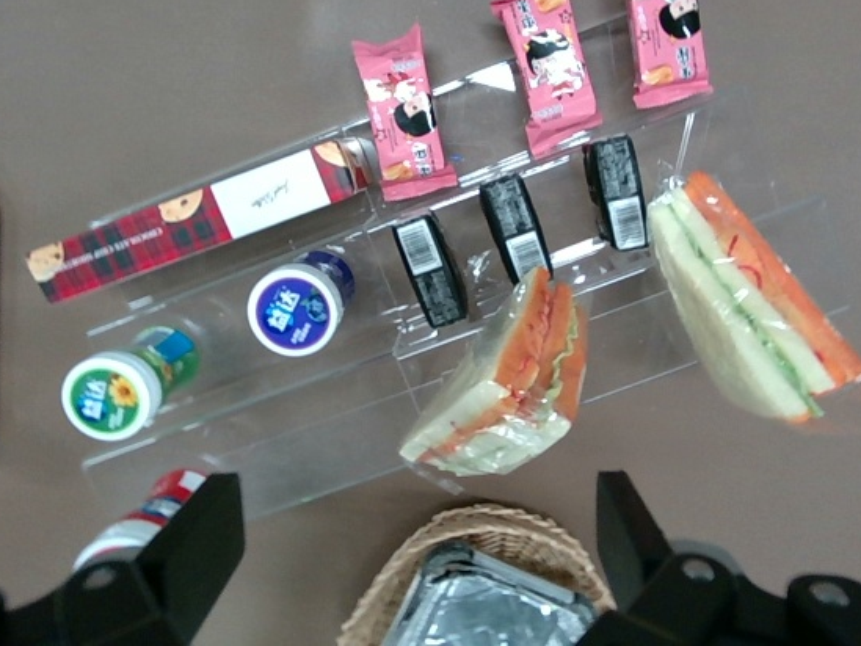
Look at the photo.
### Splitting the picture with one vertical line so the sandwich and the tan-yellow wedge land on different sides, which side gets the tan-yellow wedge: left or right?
Left.

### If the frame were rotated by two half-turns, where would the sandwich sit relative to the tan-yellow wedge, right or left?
Right.

